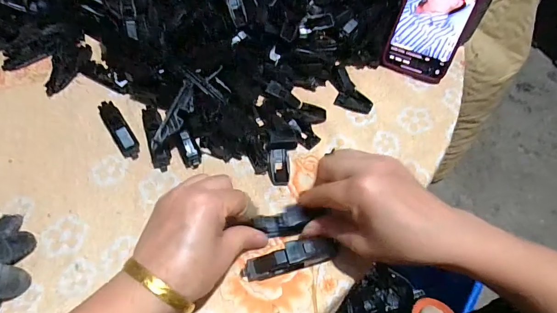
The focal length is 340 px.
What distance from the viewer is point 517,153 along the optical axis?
3.889 ft

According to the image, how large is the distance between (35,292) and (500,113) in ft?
4.821

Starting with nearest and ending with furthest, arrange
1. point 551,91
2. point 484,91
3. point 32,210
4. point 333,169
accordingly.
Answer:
point 333,169, point 32,210, point 484,91, point 551,91

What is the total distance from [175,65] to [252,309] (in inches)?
10.41

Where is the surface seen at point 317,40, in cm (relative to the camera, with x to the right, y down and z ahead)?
(4.7, -13.8, 40.8)

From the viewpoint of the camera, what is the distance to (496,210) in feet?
3.528

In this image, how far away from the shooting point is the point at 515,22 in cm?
77.9

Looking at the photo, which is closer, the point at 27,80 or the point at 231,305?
the point at 231,305

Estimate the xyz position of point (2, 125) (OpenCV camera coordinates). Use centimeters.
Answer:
(-29.6, -3.3, 36.9)

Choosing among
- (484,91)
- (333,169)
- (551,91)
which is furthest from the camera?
(551,91)

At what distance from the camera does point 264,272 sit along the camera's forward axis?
281mm

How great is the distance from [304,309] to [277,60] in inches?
10.46

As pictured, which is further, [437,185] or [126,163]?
[437,185]

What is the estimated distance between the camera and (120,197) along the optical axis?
324 mm

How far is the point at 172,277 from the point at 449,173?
1146 mm

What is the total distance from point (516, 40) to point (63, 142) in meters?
0.931

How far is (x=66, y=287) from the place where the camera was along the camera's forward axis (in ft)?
0.908

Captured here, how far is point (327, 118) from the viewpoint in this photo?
0.376m

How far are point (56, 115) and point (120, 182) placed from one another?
0.404ft

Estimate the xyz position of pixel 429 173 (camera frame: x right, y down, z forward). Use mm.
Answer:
(151, 17, 344)

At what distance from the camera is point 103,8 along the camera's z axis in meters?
0.434

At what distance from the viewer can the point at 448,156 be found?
1066 mm

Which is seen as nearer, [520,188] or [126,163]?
[126,163]
